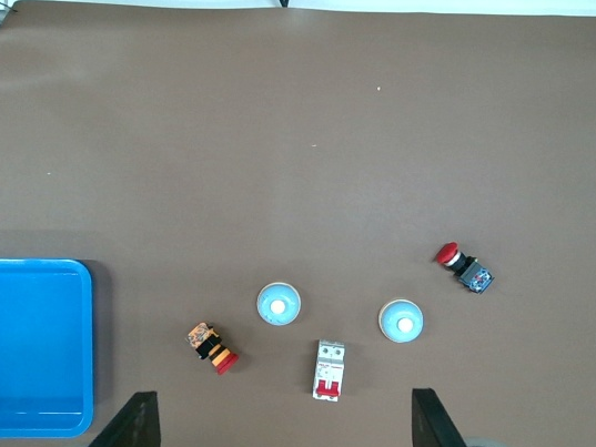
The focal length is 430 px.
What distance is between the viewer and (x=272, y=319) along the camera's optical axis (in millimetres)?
612

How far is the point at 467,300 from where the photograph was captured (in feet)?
2.057

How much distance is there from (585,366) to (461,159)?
0.362 metres

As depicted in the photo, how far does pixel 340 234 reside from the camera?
64.1cm

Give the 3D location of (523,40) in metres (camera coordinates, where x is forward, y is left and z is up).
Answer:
(0.633, -0.335, 0.272)

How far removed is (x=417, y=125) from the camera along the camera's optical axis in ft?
2.095

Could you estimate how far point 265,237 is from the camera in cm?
64.6

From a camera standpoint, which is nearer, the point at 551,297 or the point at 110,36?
the point at 551,297

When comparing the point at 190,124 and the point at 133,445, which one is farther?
the point at 190,124

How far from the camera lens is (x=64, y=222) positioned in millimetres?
664

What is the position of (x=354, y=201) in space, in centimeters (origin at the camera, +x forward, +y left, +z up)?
(64.1, -8.5, 3.3)

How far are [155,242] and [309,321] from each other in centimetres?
26.0

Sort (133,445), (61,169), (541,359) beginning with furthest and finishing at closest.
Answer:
1. (61,169)
2. (541,359)
3. (133,445)

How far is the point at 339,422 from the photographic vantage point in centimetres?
63.3

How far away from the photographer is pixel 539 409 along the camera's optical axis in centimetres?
61.6

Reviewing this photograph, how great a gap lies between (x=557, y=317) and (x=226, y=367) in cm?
49.4

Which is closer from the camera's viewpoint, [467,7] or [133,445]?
[133,445]

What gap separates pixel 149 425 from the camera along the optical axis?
0.459 feet

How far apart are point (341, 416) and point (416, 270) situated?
0.248 m

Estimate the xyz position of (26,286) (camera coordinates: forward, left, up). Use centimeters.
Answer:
(66.1, 41.4, -9.7)

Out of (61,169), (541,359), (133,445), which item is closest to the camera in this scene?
(133,445)

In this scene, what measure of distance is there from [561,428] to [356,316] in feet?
1.150

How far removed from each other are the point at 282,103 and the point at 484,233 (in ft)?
1.175
